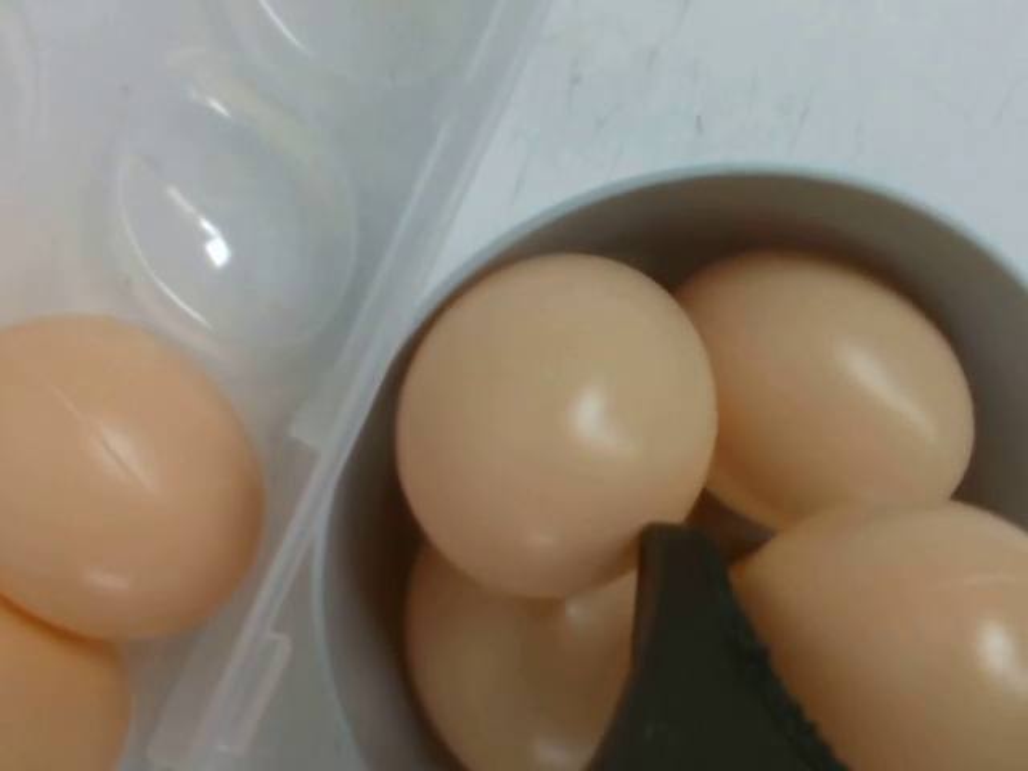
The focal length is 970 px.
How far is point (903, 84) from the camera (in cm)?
18.0
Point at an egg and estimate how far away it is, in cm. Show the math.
Pixel: (134, 489)
Edges: (131, 326), (131, 638)
Span in pixels = 638 - 326 = 312 px
True span ~ 4.8 cm
Depth = focal length * true span / span in pixels = 970 * 4.8 / 312 = 14.9 cm
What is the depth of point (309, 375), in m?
0.180
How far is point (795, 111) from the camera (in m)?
0.179
